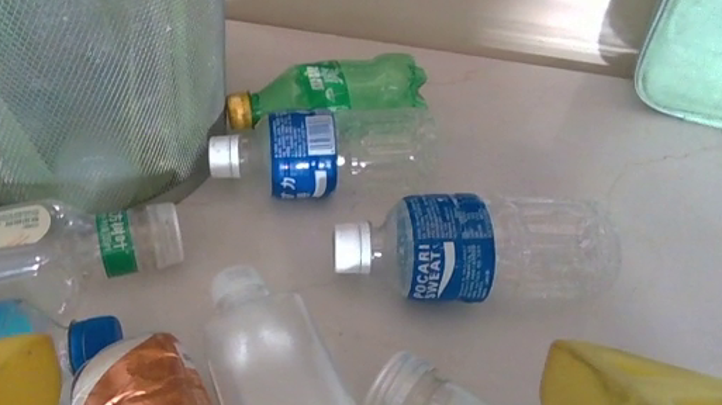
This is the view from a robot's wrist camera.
Q1. If you stood opposite the camera facing the lens, which side is the bin near (58, 56) on, left or right?
[a] left
[b] right
A1. b

Q2. If the camera had to dodge the bin near (58, 56), which way should it dodge, left or right?
[a] left
[b] right
A2. b

